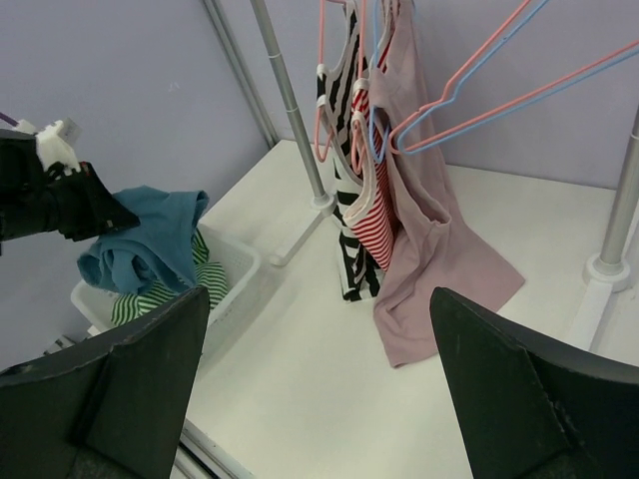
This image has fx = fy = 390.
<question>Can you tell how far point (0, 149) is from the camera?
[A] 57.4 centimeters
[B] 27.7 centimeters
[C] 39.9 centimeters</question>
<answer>C</answer>
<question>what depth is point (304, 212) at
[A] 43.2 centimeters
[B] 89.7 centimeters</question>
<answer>B</answer>
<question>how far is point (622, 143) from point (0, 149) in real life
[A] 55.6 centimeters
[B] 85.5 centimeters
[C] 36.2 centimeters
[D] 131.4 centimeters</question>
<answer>B</answer>
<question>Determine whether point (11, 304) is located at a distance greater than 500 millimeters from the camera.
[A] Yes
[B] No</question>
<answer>A</answer>
